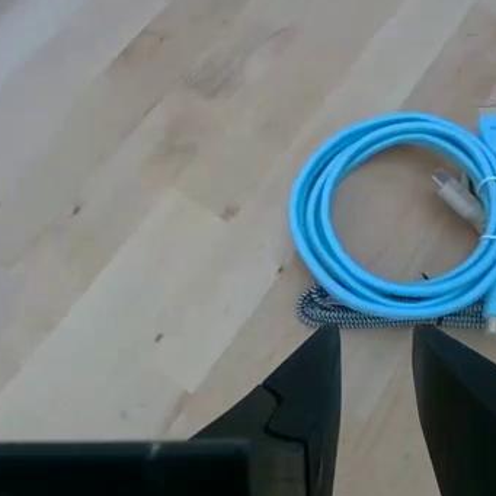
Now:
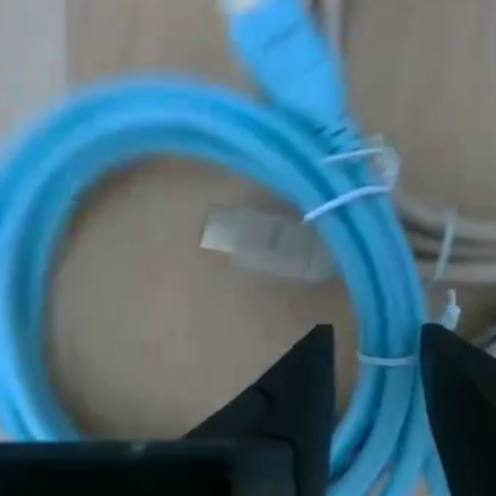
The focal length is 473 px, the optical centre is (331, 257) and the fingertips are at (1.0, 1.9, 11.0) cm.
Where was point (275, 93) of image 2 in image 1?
[486, 141]
